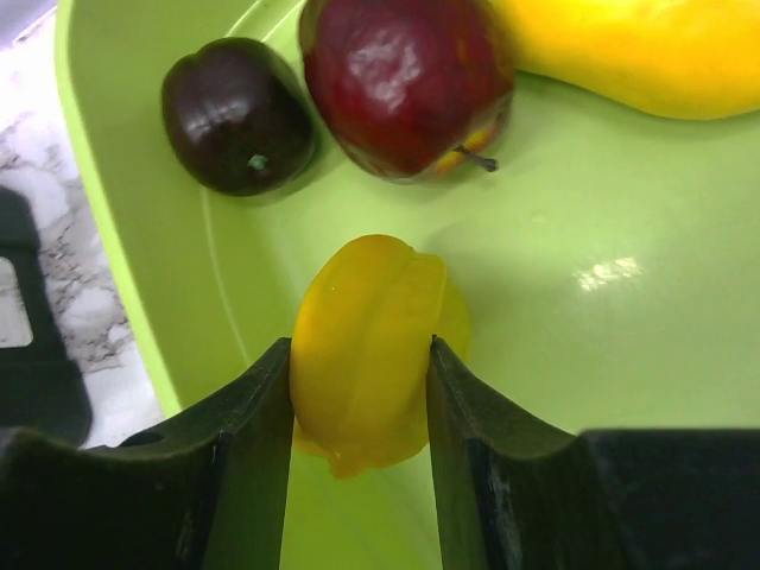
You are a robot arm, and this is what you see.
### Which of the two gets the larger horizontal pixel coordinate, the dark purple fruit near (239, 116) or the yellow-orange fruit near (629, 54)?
The yellow-orange fruit.

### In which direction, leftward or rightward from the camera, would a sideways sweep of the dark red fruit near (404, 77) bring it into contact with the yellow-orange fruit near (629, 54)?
Rightward.

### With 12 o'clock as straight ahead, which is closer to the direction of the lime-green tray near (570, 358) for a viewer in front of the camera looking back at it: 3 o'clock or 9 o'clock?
9 o'clock.

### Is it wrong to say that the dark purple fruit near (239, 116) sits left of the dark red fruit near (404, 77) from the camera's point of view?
No.

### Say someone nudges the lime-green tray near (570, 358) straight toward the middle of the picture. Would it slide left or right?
Left.

